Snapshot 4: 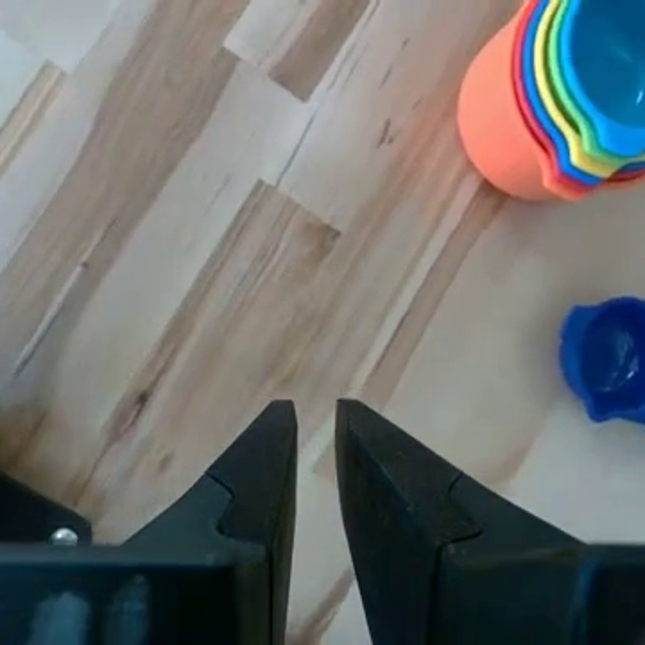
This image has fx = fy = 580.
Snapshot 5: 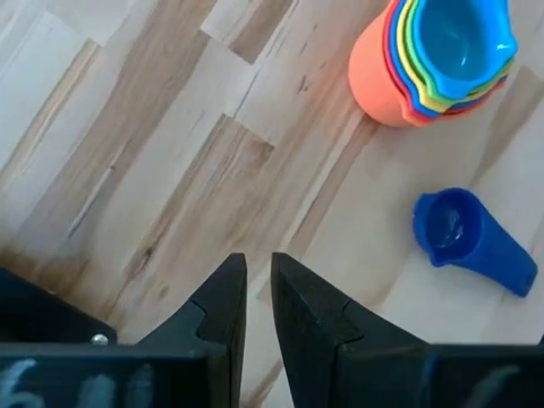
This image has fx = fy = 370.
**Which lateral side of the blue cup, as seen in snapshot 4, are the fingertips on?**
left

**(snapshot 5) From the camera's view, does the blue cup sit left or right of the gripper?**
right

